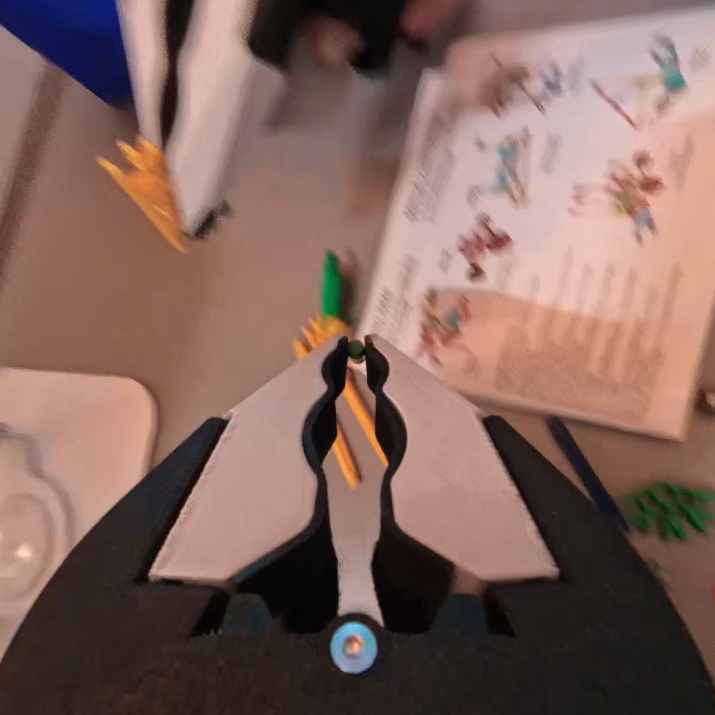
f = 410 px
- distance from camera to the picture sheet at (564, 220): 19.3 centimeters
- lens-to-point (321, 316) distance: 23.7 centimeters
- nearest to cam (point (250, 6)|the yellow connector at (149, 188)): Point (250, 6)
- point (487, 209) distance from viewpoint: 21.1 centimeters
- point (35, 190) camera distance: 35.2 centimeters
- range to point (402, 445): 9.4 centimeters
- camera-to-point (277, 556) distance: 6.4 centimeters
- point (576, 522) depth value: 6.9 centimeters
